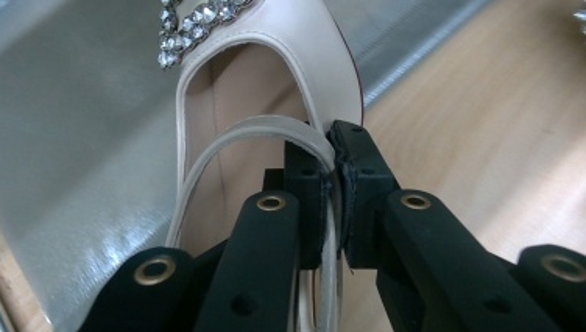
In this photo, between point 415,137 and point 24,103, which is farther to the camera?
point 24,103

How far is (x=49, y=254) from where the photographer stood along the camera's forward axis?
0.209 m

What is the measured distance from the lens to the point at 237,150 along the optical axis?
0.187m

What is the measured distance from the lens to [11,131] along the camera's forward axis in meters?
0.234

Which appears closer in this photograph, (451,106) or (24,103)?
(451,106)

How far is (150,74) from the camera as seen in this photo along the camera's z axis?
0.223 m

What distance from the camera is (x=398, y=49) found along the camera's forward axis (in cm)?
19.4

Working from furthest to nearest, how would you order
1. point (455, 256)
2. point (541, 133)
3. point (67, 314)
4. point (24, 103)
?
point (24, 103) → point (67, 314) → point (541, 133) → point (455, 256)

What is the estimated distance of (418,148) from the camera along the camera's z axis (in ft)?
0.600

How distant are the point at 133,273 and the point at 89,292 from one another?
0.567 feet

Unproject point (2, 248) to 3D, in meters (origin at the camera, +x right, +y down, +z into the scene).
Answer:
(-0.182, 0.052, 0.216)

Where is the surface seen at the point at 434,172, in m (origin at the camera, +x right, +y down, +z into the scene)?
(0.076, 0.003, 0.179)

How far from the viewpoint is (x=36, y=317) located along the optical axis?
0.204 m

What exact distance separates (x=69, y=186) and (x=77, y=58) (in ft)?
0.298

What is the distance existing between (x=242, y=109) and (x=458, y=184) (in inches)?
4.89

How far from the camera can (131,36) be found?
0.761ft

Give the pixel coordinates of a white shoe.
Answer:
(282,58)

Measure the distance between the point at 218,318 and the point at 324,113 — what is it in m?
0.099
